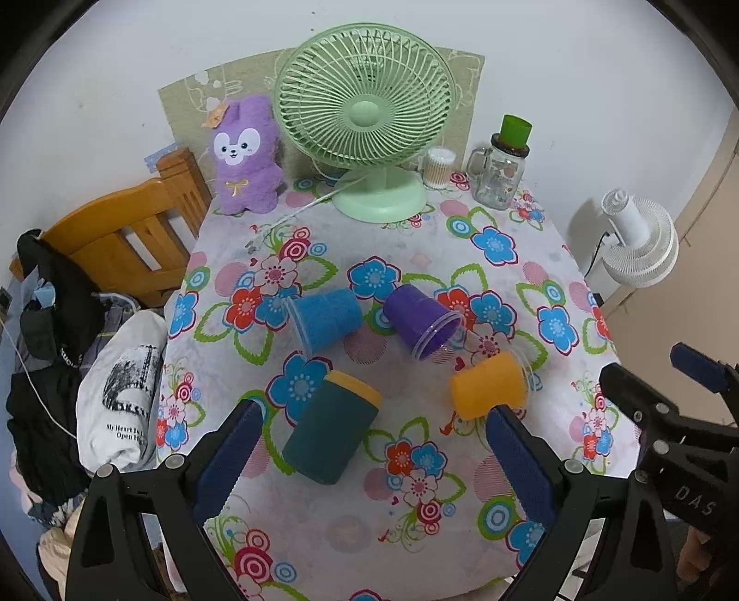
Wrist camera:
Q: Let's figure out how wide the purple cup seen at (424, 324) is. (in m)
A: 0.057
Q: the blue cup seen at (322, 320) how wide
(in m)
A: 0.078
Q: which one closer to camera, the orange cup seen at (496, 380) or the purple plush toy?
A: orange cup
